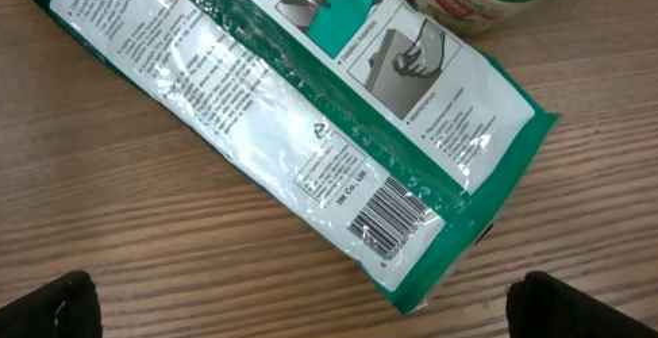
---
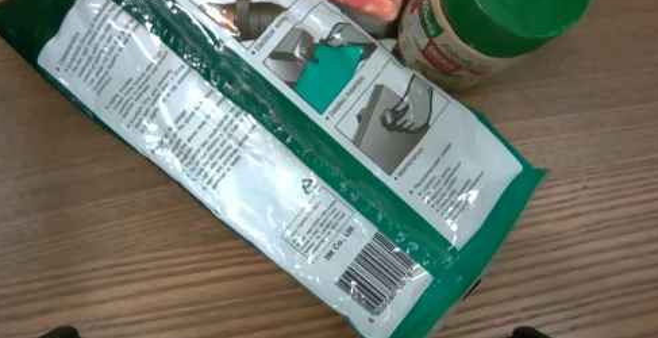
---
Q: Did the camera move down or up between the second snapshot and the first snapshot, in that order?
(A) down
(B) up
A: A
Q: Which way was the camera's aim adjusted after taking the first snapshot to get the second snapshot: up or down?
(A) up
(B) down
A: A
